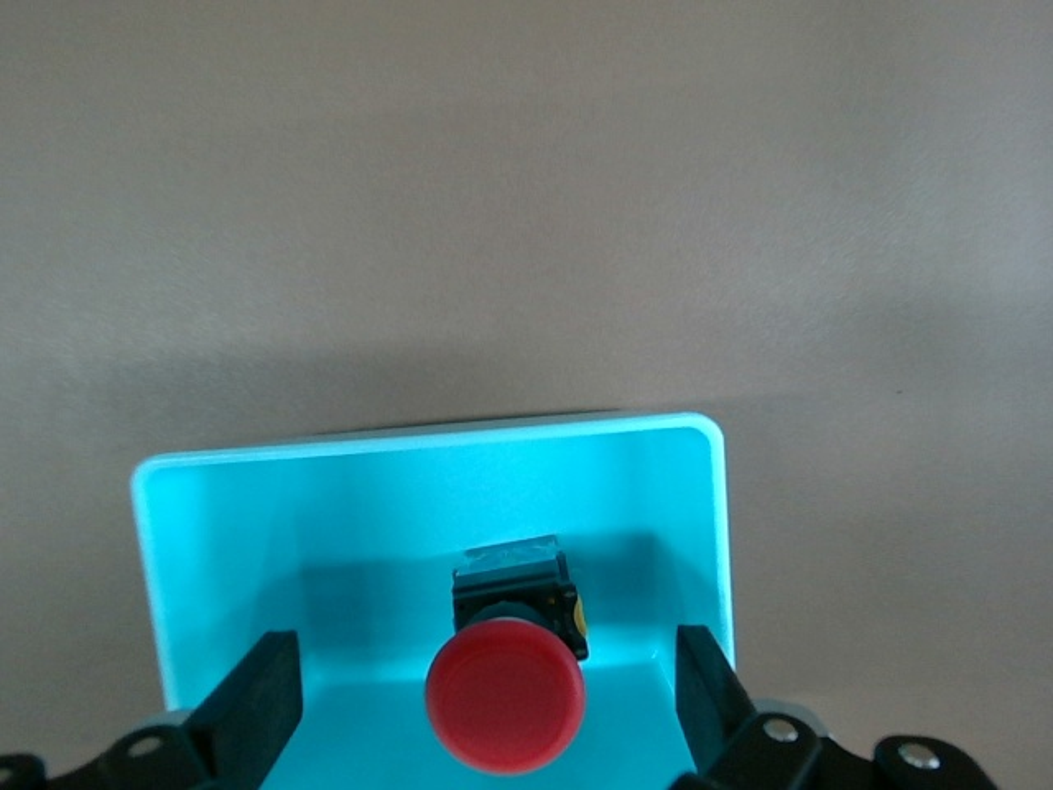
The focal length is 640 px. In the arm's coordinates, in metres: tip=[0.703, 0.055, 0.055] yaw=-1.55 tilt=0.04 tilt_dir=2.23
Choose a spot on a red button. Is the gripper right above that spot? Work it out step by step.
Red button: at (505, 683)
Where the gripper would land: (491, 643)
Error right in the picture ≈ 0.005 m
Error up in the picture ≈ -0.001 m
Picture right, in the arm's axes = (cos(yaw), sin(yaw)) = (cos(-1.55), sin(-1.55)) = (0.021, -1.000)
Picture up, in the arm's axes = (-sin(yaw), cos(yaw)) = (1.000, 0.021)
Move = error right · picture right + error up · picture up = 0.005 · (0.021, -1.000) + (-0.001) · (1.000, 0.021) = (-0.001, -0.005) m
Goal = tip + move = (0.703, 0.055) + (-0.001, -0.005) = (0.702, 0.050) m
Length of the move = √((-0.001)² + (-0.005)²) = 0.005 m
Lined up (within 0.02 m)? 0.005 < 0.02, so yes
